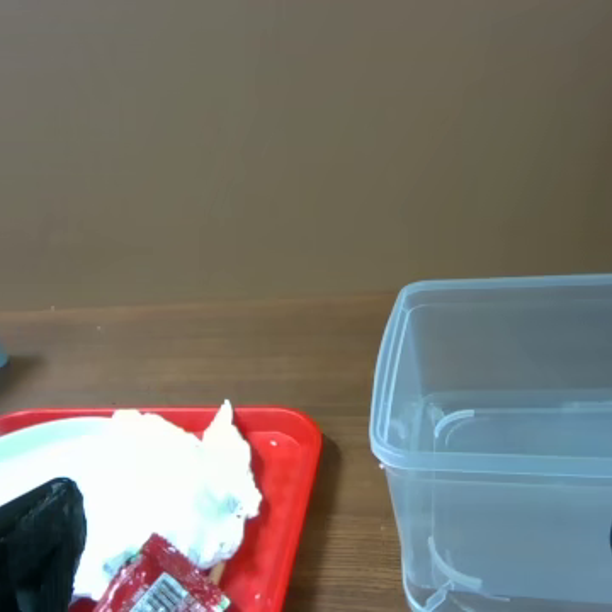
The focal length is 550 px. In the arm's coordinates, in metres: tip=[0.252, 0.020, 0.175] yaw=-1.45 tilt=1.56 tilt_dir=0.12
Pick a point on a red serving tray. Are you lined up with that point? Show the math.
Red serving tray: at (283, 436)
Going straight down, the gripper lands: below the image
Offset right in the image ≈ -0.068 m
Offset up in the image ≈ 0.259 m
Image right, in the arm's axes = (cos(yaw), sin(yaw)) = (cos(-1.45), sin(-1.45)) = (0.121, -0.993)
Image up, in the arm's axes = (-sin(yaw), cos(yaw)) = (0.993, 0.121)
Move = offset right × image right + offset up × image up = -0.068 × (0.121, -0.993) + 0.259 × (0.993, 0.121) = (0.249, 0.099) m
Goal = tip + move = (0.252, 0.020) + (0.249, 0.099) = (0.501, 0.119) m
Distance to move = √(0.249² + 0.099²) = 0.268 m
Lined up (within 0.02 m)? 0.268 ≥ 0.02, so no
